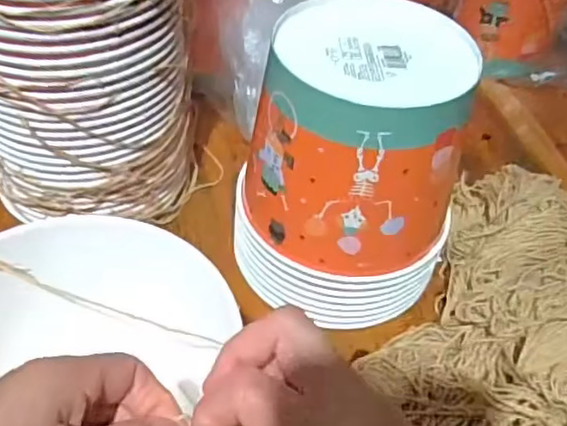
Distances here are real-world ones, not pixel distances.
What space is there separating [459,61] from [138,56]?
0.687 ft

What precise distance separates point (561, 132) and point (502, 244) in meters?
0.259

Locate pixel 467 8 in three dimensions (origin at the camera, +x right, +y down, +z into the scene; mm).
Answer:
(199, -222, 670)

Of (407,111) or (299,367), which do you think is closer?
(299,367)

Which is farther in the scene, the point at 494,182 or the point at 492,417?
the point at 494,182

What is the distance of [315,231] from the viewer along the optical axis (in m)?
0.404

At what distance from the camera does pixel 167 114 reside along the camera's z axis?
1.522 feet

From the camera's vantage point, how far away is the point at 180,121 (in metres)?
0.486

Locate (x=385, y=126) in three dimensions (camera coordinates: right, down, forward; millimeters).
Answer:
(57, -48, 344)

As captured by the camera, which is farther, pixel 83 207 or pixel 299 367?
pixel 83 207

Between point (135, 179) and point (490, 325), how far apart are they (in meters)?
0.275

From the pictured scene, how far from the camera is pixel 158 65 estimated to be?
17.09 inches

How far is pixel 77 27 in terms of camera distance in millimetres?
359

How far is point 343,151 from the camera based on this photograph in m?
0.360

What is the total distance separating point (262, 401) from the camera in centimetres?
22.4

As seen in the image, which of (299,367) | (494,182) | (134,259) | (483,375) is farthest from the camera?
(494,182)

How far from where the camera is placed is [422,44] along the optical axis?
40.0 cm

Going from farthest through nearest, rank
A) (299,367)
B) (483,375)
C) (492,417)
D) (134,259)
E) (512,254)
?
(512,254), (483,375), (492,417), (134,259), (299,367)

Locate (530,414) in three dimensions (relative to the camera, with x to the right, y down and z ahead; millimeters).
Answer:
(140, 114, 355)

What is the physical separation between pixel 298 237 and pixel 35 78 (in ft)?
0.650

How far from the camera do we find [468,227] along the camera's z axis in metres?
0.505

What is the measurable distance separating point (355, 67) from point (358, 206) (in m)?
0.086

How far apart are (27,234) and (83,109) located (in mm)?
116
